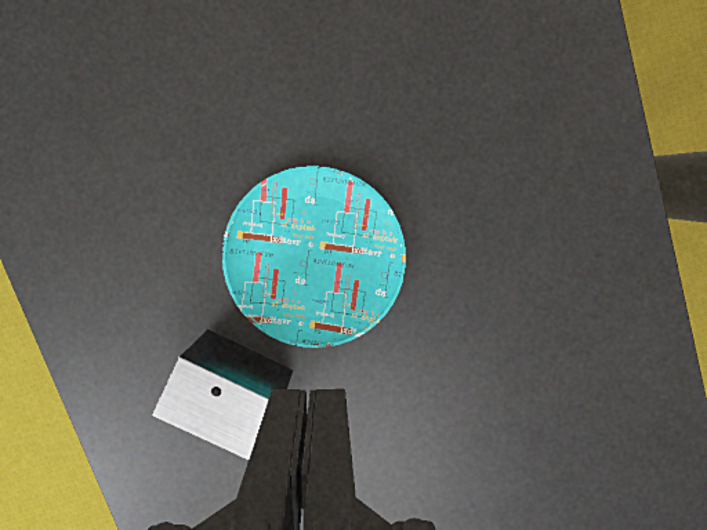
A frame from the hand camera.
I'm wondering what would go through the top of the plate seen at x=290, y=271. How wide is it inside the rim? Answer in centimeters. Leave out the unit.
14.4
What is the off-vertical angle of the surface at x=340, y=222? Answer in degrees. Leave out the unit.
90
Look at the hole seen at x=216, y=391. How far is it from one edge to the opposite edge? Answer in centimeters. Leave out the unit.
0.8
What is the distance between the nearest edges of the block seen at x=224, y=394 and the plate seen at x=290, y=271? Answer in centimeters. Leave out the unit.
2.3
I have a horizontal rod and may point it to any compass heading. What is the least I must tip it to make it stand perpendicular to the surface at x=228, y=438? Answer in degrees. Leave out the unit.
90
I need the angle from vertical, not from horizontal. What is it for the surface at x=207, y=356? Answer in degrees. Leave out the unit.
0
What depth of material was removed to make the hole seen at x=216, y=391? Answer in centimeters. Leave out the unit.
1.1
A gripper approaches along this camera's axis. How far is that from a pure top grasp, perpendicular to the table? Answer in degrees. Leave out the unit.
9
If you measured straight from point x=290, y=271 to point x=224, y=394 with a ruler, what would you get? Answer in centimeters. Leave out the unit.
11.2
